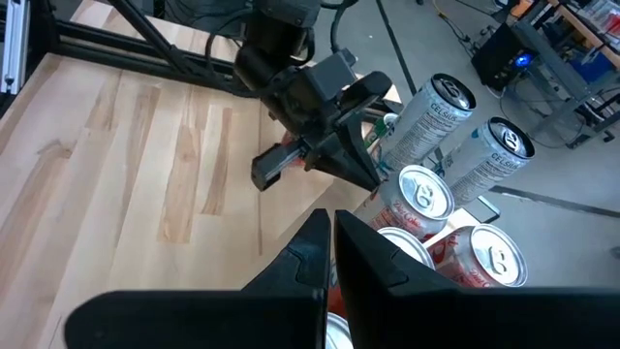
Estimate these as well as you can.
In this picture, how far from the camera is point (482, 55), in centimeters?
314 centimeters.
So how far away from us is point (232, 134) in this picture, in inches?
23 inches.
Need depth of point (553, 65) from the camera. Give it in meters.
2.70 meters.
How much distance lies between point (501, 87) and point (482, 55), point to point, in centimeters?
37 centimeters.
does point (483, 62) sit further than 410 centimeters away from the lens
Nope.
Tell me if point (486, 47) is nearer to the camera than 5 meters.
Yep.
